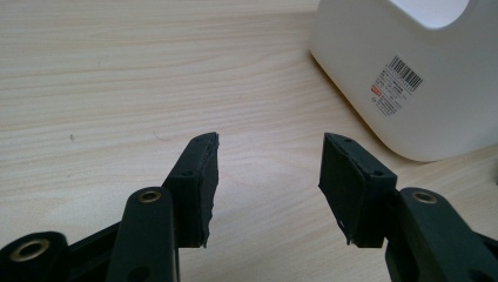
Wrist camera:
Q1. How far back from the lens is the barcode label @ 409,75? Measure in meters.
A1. 0.154 meters

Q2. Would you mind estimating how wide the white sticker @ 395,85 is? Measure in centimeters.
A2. 3.4 centimeters

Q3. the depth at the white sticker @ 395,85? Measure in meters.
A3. 0.164 meters

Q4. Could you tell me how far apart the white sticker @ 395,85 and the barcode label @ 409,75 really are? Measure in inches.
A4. 0.4 inches

